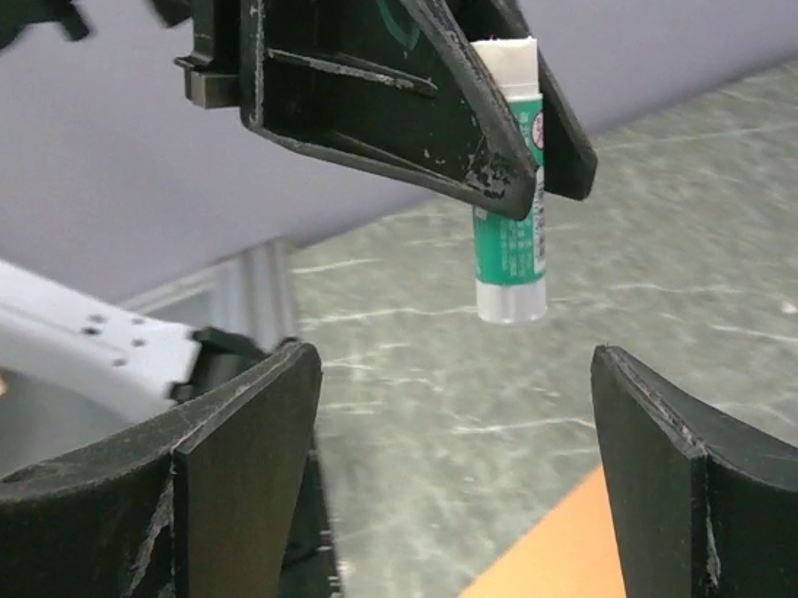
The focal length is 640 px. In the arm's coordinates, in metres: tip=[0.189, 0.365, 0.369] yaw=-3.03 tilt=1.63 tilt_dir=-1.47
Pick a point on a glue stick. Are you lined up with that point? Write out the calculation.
Glue stick: at (509, 242)
Where the gripper would land if lowered straight down: below the image
Offset right in the image: about 0.014 m
Offset up in the image: about 0.033 m
Image right, in the arm's axes = (cos(yaw), sin(yaw)) = (cos(-3.03), sin(-3.03)) = (-0.994, -0.111)
Image up, in the arm's axes = (-sin(yaw), cos(yaw)) = (0.111, -0.994)
Move = offset right * image right + offset up * image up = 0.014 * (-0.994, -0.111) + 0.033 * (0.111, -0.994) = (-0.010, -0.034) m
New position = tip + move = (0.189, 0.365) + (-0.010, -0.034) = (0.179, 0.331) m
Distance to move = sqrt((-0.010)^2 + (-0.034)^2) = 0.035 m
Lined up (within 0.02 m)? 0.035 >= 0.02, so no
